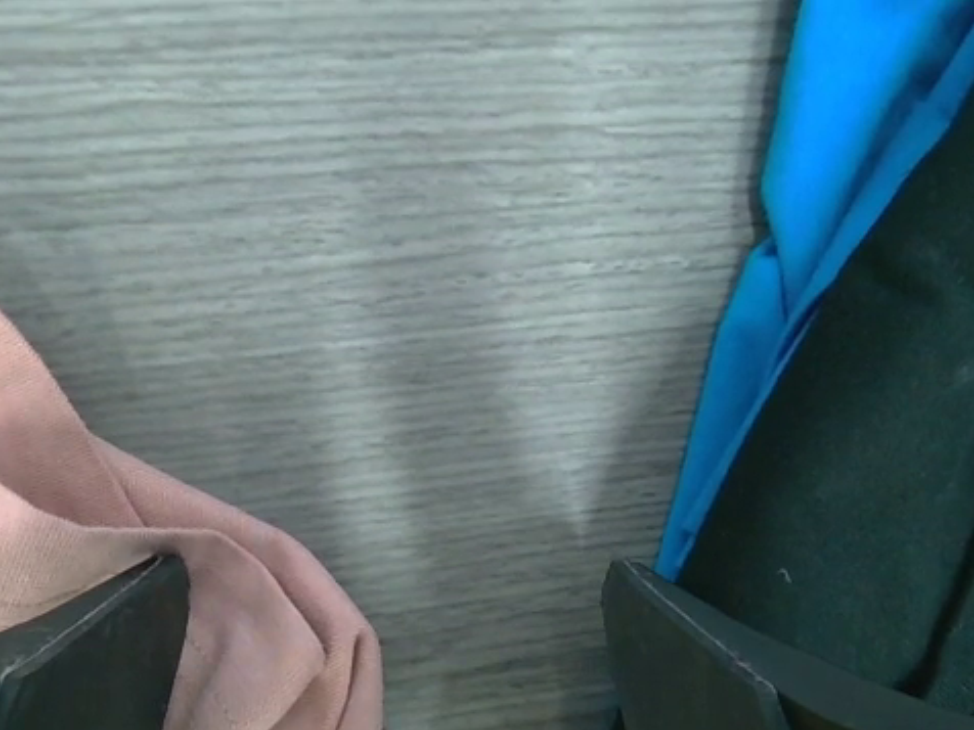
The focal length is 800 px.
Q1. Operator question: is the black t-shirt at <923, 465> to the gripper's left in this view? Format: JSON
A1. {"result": false}

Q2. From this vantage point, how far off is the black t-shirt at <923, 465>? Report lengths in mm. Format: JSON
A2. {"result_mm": 134}

